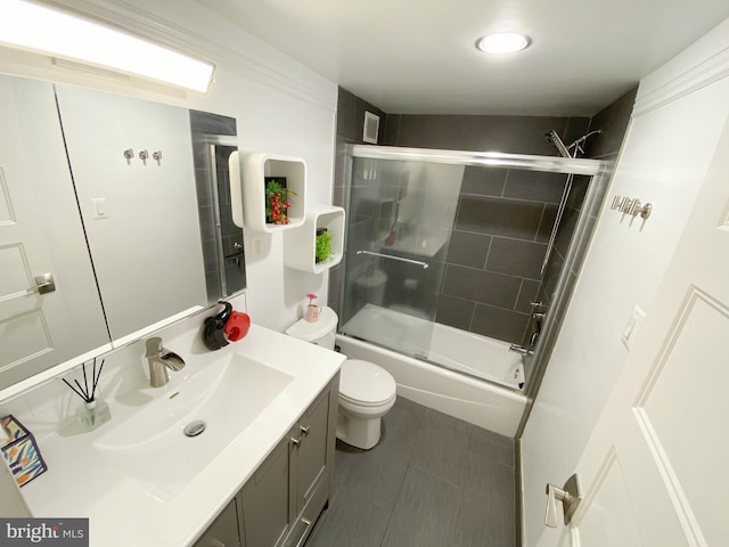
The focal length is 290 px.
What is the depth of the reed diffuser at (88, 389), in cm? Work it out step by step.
Edge pixels: (81, 364), (106, 422)
True size ≈ 19.1 cm
Size in the image = sqrt((106 - 81)^2 + (422 - 364)^2) = 63 px
Depth = focal length * true size / size in the image = 290 * 19.1 / 63 = 87.9 cm
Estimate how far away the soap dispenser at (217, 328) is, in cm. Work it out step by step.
Edge pixels: (219, 301), (214, 350)
True size ≈ 20.8 cm
Size in the image = sqrt((219 - 214)^2 + (350 - 301)^2) = 49 px
Depth = focal length * true size / size in the image = 290 * 20.8 / 49 = 123.1 cm
